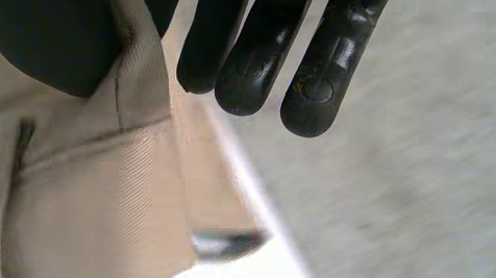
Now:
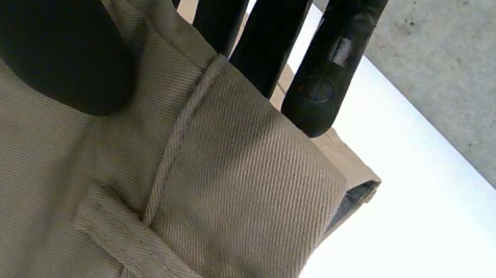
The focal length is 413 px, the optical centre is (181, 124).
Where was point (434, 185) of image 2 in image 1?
out of view
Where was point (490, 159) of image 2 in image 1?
[315, 260]
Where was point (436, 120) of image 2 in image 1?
[275, 209]
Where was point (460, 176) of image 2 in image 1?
[286, 275]
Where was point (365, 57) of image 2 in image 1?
[222, 127]
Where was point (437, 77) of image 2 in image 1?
[285, 165]
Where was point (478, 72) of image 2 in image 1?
[322, 170]
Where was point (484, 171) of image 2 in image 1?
[307, 271]
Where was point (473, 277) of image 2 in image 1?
out of view
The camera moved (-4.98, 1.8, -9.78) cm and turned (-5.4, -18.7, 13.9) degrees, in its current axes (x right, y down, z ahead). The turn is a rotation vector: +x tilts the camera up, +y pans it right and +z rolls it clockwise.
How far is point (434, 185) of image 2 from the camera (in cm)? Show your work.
Same point in image 1: out of view, so can't triangulate
Depth by eye ≈ 51.6 cm
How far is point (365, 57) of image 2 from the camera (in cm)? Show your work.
Same point in image 1: (222, 127)
Lens distortion: small
Corrected for the turn = (222, 127) rotated by (5.4, 18.7, -13.9) degrees = (362, 58)
Disparity in x = 362 − 365 = -3 px, too small to triangulate
Depth by eye ≈ 62.9 cm
